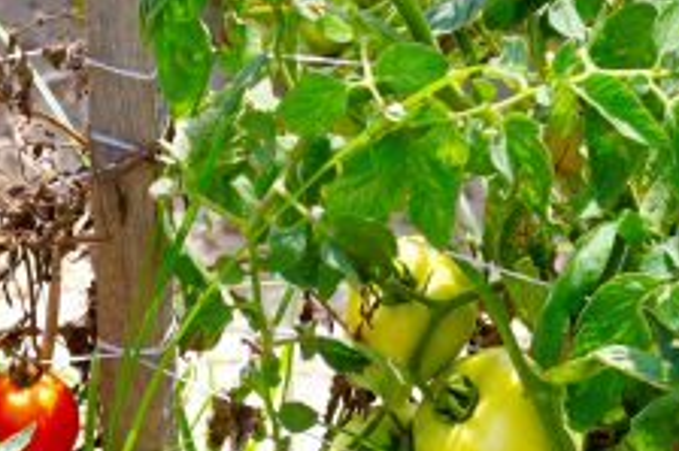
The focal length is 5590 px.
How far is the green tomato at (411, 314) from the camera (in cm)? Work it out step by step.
Endpoints: (459, 266), (373, 355)
Physical size ≈ 6.2 cm
Apparent size = √((459 − 373)² + (355 − 266)²) = 124 px
Distance = focal length × physical size / apparent size = 5590 × 6.2 / 124 = 279.5 cm
